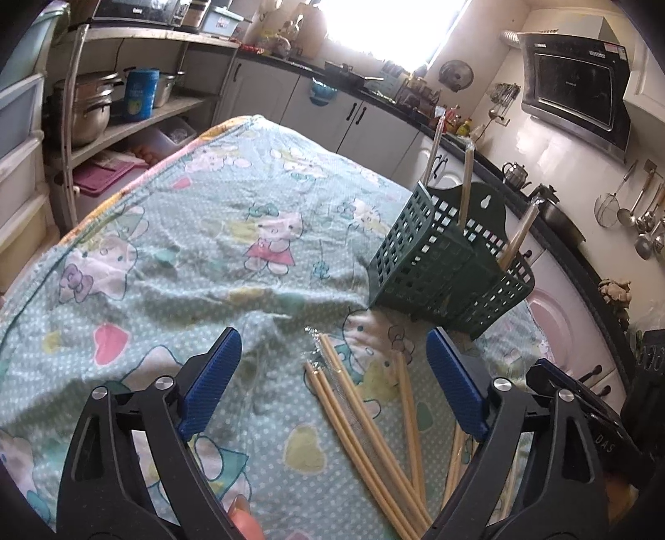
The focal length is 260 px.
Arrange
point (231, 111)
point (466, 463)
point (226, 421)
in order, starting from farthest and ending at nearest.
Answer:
point (231, 111) → point (466, 463) → point (226, 421)

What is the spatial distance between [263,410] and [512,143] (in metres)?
1.95

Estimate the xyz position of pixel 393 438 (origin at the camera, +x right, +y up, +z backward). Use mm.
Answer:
(49, -138, -166)

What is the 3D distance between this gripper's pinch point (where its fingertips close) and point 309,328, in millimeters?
84

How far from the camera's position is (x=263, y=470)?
0.12 m

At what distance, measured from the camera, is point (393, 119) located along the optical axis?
139.6 cm

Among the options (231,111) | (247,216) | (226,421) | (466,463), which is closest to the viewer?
(226,421)

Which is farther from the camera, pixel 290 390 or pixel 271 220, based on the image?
pixel 271 220

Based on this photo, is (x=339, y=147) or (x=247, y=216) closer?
(x=247, y=216)

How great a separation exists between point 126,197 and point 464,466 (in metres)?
0.44

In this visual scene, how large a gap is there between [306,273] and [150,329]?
15.7 cm

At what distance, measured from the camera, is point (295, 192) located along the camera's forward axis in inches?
14.43

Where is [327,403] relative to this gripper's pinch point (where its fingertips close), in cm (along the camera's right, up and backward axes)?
(-0.3, -6.6, -3.7)

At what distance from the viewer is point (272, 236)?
0.910 ft

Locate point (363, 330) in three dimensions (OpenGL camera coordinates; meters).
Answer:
(0.030, -0.062, -0.235)

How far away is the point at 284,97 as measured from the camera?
129.5 cm

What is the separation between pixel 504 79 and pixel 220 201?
243.5cm

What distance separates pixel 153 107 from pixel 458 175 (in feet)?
4.54

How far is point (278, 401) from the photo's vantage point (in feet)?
0.51

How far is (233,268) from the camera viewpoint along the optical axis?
0.22 m

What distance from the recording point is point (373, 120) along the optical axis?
4.613 feet

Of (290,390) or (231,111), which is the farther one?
(231,111)

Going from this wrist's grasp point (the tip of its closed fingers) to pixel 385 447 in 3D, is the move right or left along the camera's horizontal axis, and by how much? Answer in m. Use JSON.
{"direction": "right", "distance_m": 0.040}

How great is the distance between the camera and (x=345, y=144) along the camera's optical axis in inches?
59.87

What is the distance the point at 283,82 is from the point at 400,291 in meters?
1.52

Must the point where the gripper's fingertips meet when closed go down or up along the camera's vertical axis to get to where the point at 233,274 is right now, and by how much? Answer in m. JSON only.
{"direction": "up", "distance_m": 0.026}

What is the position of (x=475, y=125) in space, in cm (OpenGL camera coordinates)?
(119.8, 116.5, -165.8)
